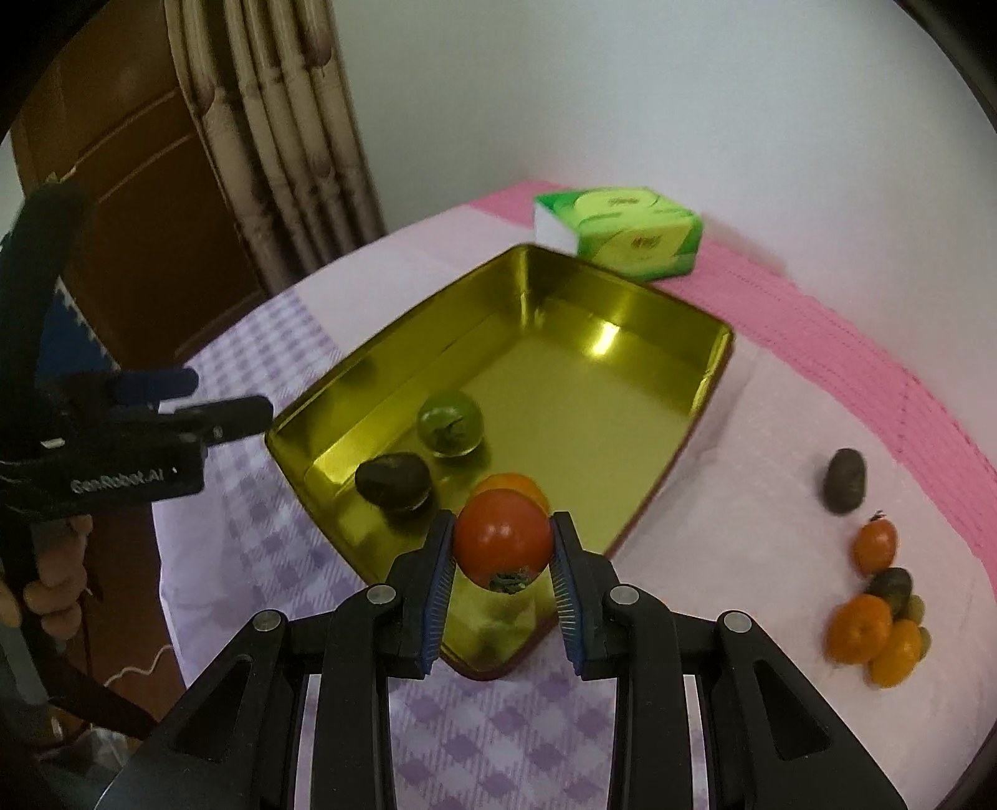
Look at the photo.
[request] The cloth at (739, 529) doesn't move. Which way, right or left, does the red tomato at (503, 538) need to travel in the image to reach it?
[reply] right
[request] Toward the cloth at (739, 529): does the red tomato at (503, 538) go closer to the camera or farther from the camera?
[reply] farther
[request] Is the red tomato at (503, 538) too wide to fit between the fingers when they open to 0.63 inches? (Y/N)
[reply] Y
